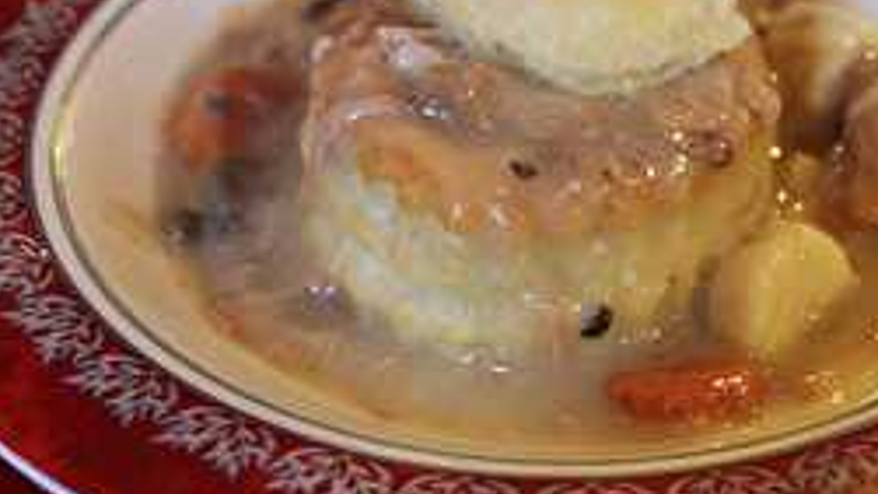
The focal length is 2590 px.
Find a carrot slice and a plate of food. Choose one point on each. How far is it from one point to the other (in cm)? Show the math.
Carrot slice: at (690, 390), depth ≈ 44.0 cm
Plate of food: at (578, 211), depth ≈ 44.0 cm
Offset in the image plane ≈ 3.6 cm
Depth offset = 44.0 − 44.0 = 0.0 cm
Distance = √(offset in the image plane² + depth offset²) = √(3.6² + 0.0²) = 3.6 cm
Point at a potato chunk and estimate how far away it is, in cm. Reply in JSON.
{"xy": [778, 289], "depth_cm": 45.6}
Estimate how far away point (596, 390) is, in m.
0.447
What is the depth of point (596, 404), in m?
0.444
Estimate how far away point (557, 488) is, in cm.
37.1
